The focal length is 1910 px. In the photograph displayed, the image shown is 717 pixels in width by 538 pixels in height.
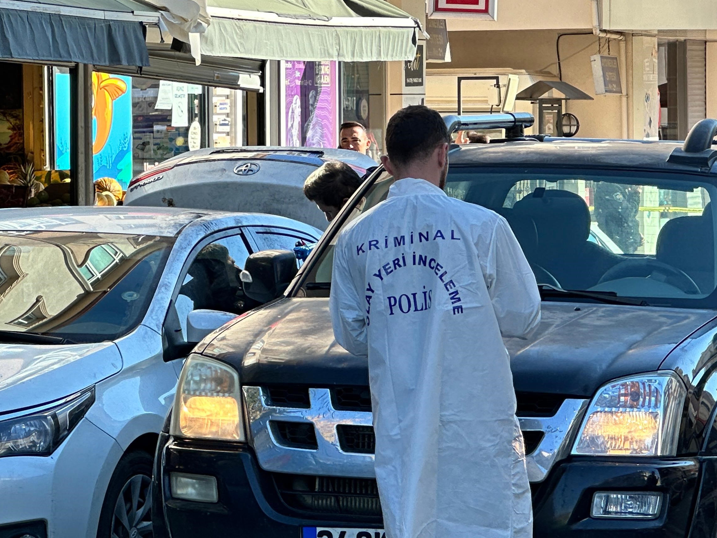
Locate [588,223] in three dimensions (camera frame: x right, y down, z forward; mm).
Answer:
(800, -157, 6693)

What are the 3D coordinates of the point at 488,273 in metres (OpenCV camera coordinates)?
(0.37, 0.01, 5.38)

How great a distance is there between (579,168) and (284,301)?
1182 mm

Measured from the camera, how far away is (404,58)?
16763mm

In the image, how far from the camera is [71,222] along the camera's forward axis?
26.6 feet

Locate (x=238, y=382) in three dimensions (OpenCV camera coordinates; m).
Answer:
(-0.37, 0.34, 5.81)

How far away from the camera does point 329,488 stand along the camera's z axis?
222 inches

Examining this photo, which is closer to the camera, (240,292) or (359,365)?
(359,365)

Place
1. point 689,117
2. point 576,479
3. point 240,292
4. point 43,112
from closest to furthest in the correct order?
1. point 576,479
2. point 240,292
3. point 43,112
4. point 689,117

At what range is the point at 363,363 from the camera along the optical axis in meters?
5.66

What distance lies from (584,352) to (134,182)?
8.06 m

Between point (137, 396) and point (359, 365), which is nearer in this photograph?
point (359, 365)

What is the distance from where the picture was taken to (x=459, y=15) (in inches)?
817

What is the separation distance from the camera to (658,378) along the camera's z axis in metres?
5.57

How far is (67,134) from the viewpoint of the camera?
16.6 m

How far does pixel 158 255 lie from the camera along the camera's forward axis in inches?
303

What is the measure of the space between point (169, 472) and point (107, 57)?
6678 millimetres

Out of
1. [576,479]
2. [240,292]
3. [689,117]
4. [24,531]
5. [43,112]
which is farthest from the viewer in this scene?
[689,117]

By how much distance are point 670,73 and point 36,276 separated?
27443mm

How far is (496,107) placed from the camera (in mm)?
28311

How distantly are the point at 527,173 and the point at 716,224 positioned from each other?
0.71 metres

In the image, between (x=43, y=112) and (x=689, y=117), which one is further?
(x=689, y=117)

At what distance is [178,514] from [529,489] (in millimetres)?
1131
